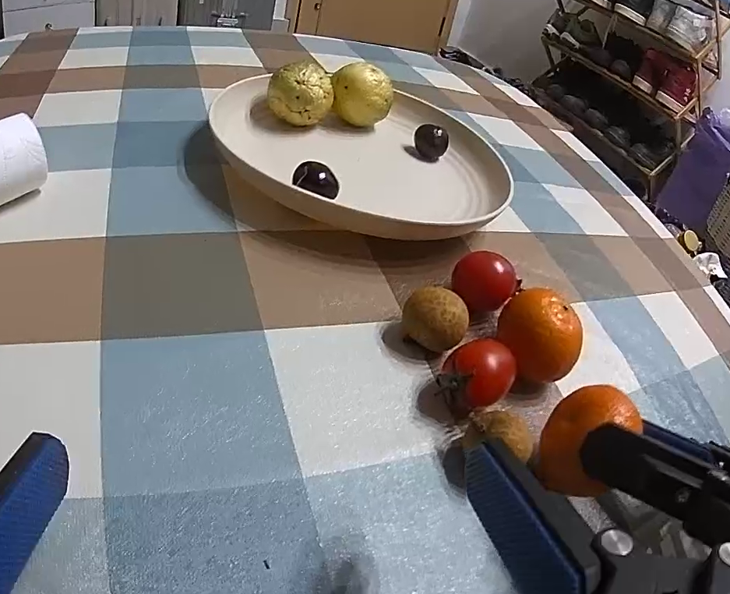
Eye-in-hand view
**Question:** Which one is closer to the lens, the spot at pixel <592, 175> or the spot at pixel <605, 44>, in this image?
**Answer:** The spot at pixel <592, 175>.

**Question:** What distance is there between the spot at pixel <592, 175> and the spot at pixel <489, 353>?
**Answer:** 35 cm.

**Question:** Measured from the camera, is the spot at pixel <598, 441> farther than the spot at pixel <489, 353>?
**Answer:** No.

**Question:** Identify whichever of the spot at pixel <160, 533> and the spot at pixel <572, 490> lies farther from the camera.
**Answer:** The spot at pixel <572, 490>.

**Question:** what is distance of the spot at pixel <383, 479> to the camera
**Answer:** 16 cm.

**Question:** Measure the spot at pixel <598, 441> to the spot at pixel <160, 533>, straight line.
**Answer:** 14 cm.

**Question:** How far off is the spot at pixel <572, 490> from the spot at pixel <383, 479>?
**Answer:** 7 cm.

